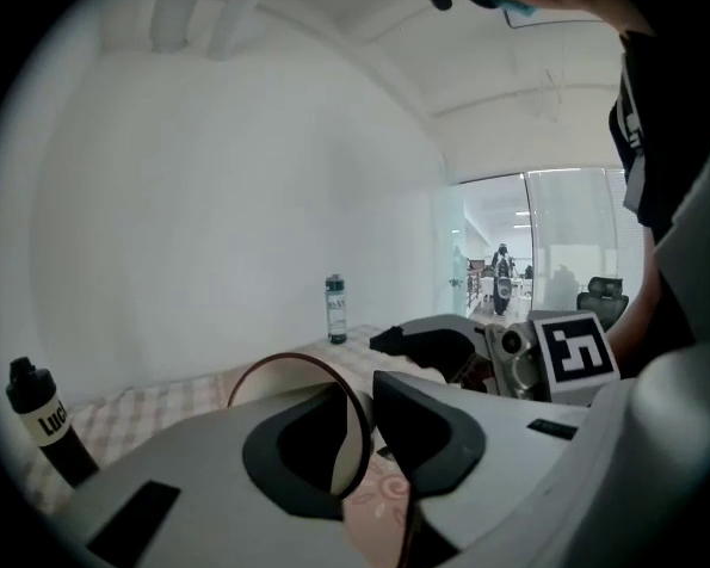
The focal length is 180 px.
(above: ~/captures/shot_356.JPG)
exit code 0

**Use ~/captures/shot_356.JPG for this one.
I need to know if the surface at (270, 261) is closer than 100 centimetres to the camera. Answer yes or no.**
yes

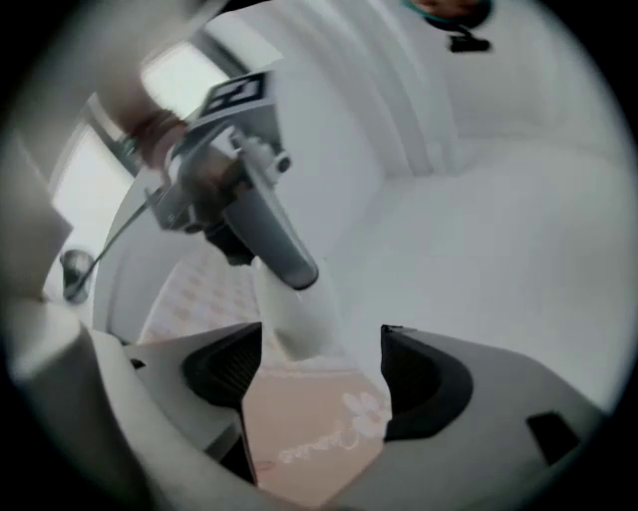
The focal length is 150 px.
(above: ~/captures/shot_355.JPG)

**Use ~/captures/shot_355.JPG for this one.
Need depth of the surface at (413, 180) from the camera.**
That's 86.9 centimetres.

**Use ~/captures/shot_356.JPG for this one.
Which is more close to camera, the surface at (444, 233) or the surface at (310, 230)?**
the surface at (310, 230)

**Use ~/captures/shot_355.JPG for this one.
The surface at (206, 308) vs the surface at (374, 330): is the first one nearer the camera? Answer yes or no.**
yes

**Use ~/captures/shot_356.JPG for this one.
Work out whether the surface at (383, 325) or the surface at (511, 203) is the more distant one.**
The surface at (511, 203) is more distant.

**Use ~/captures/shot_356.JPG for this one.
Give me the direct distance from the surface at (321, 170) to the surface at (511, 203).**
It comes to 370.2 centimetres.

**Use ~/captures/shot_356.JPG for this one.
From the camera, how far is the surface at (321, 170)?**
Roughly 68.5 centimetres from the viewpoint.

